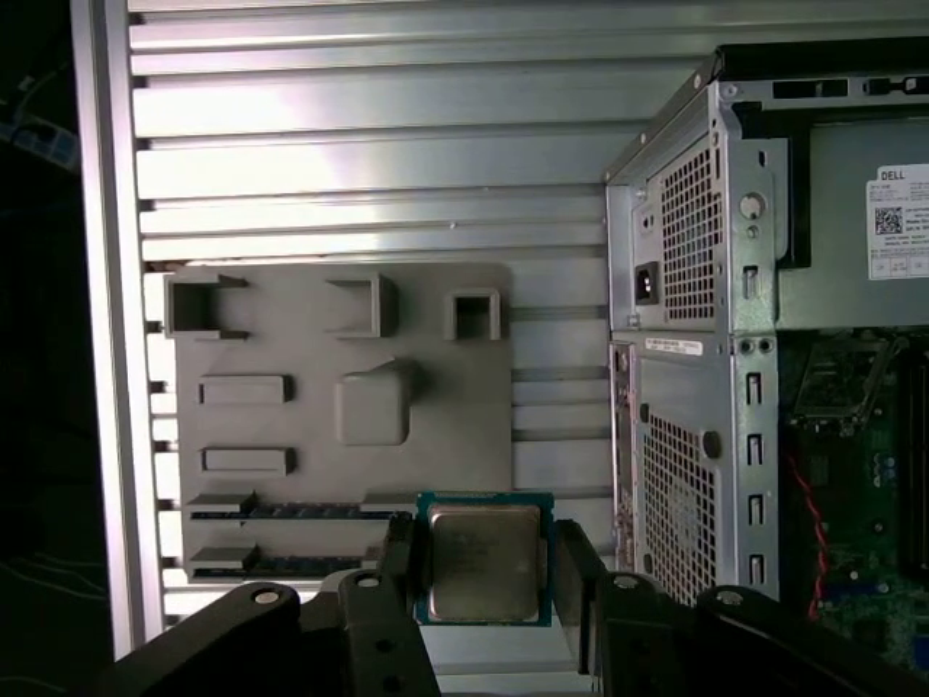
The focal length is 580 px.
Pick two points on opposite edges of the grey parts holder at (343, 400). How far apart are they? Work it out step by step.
Physical size ≈ 21.6 cm
Edge pixels: (179, 422), (510, 416)
Size in pixels = √((510 - 179)² + (422 - 416)²) = 331 px
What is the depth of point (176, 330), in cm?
33.5
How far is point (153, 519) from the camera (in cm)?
38.5
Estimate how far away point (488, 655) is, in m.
0.384
